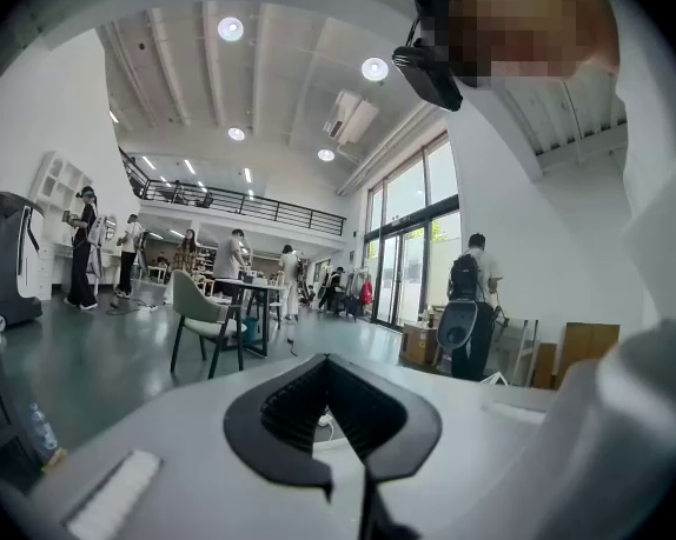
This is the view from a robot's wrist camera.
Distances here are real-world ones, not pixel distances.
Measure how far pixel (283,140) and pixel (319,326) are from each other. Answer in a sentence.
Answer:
It comes to 6.79 m.
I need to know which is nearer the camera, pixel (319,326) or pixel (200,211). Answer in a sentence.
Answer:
The closer one is pixel (319,326).
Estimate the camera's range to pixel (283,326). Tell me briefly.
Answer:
About 3.12 m.
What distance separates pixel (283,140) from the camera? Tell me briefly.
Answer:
Depth: 5.77 m.
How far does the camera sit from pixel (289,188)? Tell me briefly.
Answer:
About 6.44 m.
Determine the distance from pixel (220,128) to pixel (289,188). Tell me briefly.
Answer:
Straight line: 3.68 m.
